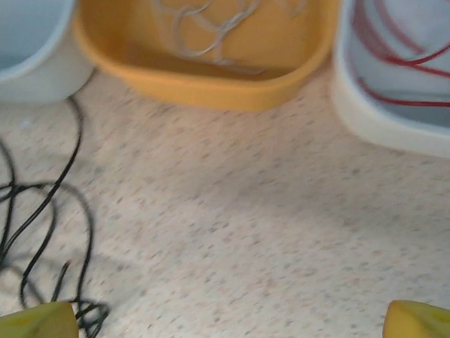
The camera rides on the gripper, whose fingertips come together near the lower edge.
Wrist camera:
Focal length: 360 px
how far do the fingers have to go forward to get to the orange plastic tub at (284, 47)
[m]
0.223 metres.

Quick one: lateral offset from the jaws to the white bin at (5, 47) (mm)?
Left: 180 millimetres.

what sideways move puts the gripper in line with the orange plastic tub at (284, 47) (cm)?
Right: 4.4 centimetres.

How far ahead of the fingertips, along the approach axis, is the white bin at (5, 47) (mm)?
239 millimetres.

